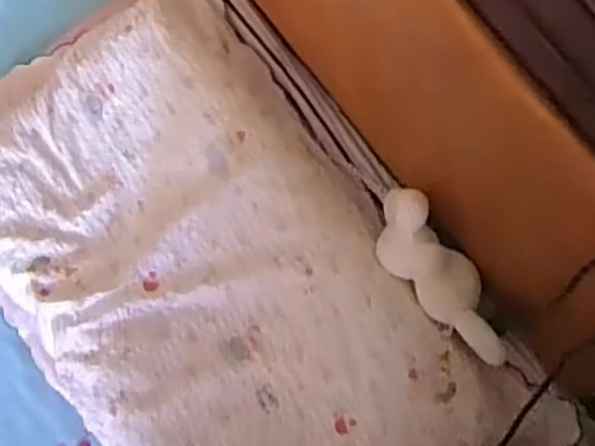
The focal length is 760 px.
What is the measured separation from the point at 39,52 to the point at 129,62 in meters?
0.15

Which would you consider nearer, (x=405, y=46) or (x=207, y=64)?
(x=405, y=46)

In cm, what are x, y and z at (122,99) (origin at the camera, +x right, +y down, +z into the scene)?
(-18.3, -12.9, 78.4)

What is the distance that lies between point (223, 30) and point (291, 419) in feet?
1.37

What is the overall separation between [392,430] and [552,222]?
251mm

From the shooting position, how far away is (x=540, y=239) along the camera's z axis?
24.54 inches

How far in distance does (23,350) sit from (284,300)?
0.32m

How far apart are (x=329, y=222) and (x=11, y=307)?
1.206 feet

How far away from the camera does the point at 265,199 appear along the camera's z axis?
0.75 metres

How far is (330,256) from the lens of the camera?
2.427 ft

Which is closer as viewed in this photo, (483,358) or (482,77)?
(482,77)

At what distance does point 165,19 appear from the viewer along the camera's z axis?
781mm

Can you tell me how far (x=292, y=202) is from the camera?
2.470ft

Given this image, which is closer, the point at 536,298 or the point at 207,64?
the point at 536,298

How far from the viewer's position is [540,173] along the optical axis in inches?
23.64

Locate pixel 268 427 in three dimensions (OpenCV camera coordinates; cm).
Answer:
(-2.8, 19.8, 73.2)

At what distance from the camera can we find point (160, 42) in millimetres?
778

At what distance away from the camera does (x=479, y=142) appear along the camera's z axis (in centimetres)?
63.5

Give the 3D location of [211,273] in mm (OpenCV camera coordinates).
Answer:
(-88, 52, 771)

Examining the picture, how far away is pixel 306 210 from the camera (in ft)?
2.47

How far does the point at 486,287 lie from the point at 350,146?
0.21m
